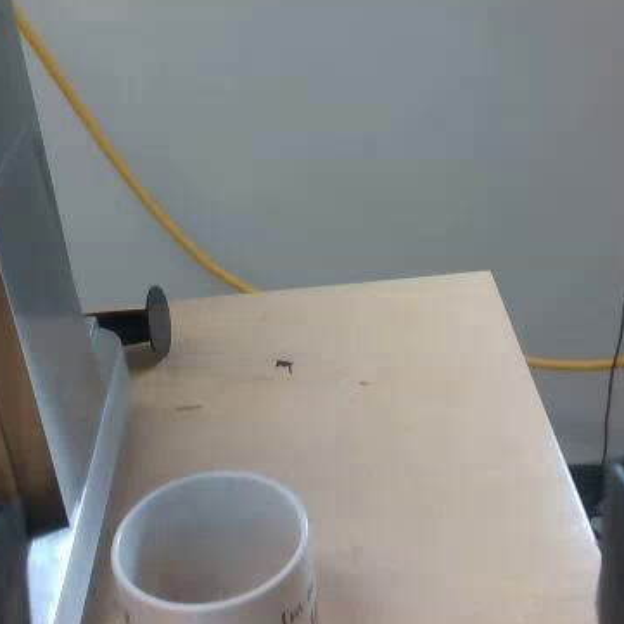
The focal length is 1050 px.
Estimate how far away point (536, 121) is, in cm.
114.8
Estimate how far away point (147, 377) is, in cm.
71.5
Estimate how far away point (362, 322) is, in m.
0.753
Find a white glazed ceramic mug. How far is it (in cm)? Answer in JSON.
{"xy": [213, 566], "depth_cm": 49.3}
